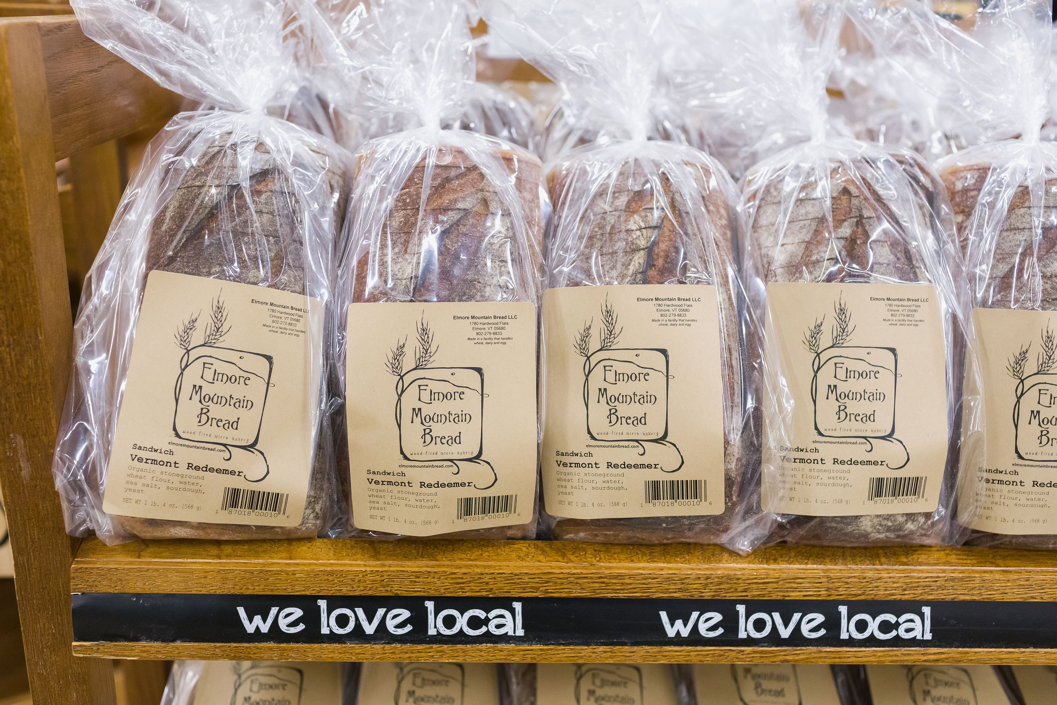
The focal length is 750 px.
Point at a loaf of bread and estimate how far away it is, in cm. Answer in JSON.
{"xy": [243, 254], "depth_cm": 39.9}
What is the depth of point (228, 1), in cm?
43.6
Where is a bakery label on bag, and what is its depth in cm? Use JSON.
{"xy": [217, 404], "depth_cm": 38.4}
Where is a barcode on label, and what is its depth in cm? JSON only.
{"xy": [254, 500], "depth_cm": 39.0}
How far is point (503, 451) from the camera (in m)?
0.394
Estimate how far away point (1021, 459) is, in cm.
41.0
